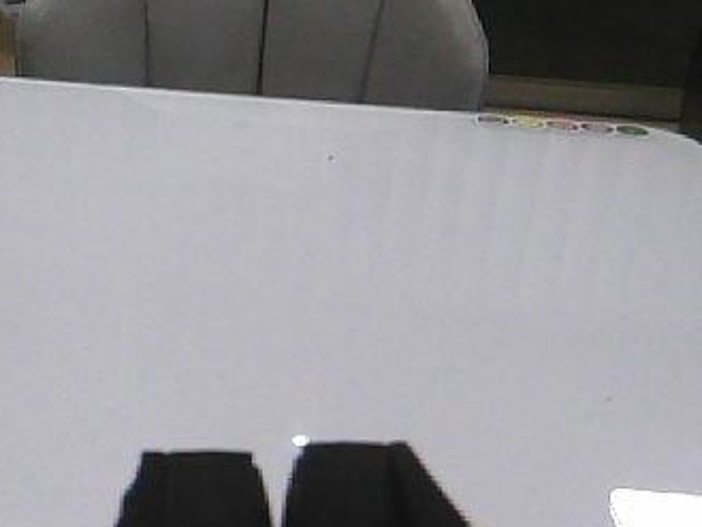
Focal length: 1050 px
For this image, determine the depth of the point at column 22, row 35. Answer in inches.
about 40.9 in

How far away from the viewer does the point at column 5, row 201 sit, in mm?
about 631 mm

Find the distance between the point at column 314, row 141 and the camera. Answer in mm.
about 784 mm

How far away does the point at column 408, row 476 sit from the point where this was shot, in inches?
about 4.4 in

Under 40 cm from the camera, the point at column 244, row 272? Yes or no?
no

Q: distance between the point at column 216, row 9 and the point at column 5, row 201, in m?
about 0.558 m

